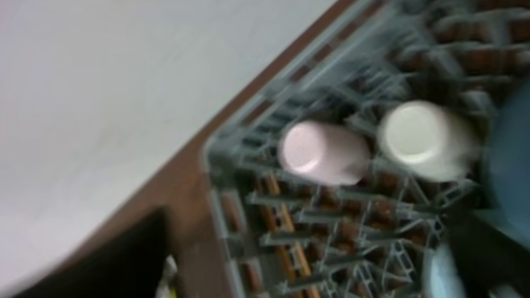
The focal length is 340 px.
Query: Looking at the white cup near (425, 135), how wide is it? Roughly is fine. Say it as you would aloud.
Result: sixty millimetres
Query: What is the distance between the camera and the white cup near (425, 135)? Roughly is fine. Say it as you would aloud.
Result: two hundred eighty-six millimetres
